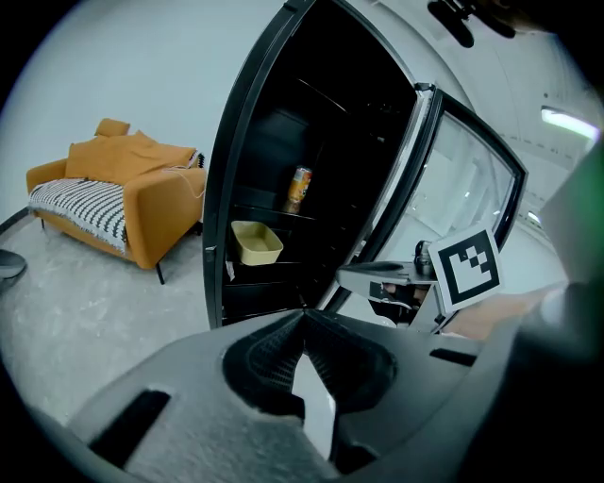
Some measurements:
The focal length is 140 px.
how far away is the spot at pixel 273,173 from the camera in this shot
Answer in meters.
The estimated depth of the spot at pixel 273,173 from the camera is 0.473 m.
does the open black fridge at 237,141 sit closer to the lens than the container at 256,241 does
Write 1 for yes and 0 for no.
1
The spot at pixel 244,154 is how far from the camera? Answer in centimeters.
Seen from the camera, the spot at pixel 244,154 lies at a depth of 40.0 cm.
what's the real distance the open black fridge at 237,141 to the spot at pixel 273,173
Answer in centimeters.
The straight-line distance between the open black fridge at 237,141 and the spot at pixel 273,173 is 34.8 cm.
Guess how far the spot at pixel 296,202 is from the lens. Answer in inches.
Relative to the camera, the spot at pixel 296,202 sits at a depth of 18.9 in.
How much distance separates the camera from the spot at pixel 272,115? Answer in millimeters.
The depth of the spot at pixel 272,115 is 367 mm.
